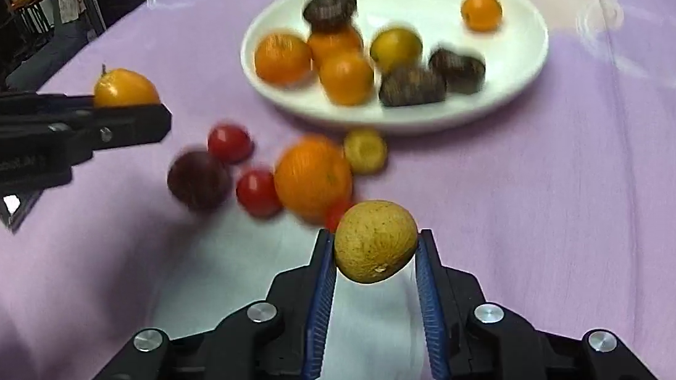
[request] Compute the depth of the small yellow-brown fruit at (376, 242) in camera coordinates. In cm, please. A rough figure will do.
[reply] It's 11 cm away.
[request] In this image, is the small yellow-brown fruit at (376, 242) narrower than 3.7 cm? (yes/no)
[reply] Yes.
